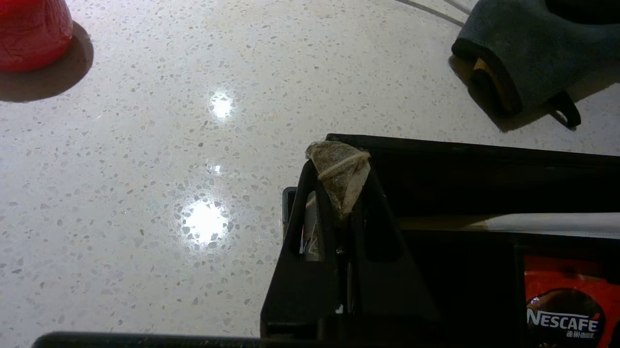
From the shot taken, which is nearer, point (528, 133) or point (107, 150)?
point (107, 150)

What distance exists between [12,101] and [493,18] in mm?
368

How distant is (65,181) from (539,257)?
26.8 cm

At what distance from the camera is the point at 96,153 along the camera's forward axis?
20.3 cm

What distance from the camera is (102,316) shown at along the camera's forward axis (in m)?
0.17

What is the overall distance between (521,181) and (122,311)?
0.733 ft

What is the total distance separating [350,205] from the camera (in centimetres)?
10.3

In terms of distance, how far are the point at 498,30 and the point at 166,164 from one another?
0.911 ft

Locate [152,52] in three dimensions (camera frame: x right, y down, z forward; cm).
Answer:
(-12.4, -9.6, 23.9)

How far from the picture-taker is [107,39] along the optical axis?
23.8cm

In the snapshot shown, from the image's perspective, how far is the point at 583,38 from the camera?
0.832 feet

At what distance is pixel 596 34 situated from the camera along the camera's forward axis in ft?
0.84

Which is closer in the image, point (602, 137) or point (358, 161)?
point (358, 161)

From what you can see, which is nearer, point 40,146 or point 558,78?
point 40,146

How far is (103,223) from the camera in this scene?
0.19 metres

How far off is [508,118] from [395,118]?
0.10 metres

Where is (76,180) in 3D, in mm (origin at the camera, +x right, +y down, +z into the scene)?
(-148, 2, 194)

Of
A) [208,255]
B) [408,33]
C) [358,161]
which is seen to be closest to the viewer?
[358,161]

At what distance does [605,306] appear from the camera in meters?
0.15

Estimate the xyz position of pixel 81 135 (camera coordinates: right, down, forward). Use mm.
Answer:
(-154, -28, 206)

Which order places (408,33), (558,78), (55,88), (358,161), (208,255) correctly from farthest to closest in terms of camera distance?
(408,33) → (558,78) → (55,88) → (208,255) → (358,161)

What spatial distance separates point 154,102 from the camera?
22.3 centimetres

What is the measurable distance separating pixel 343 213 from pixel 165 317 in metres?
0.13
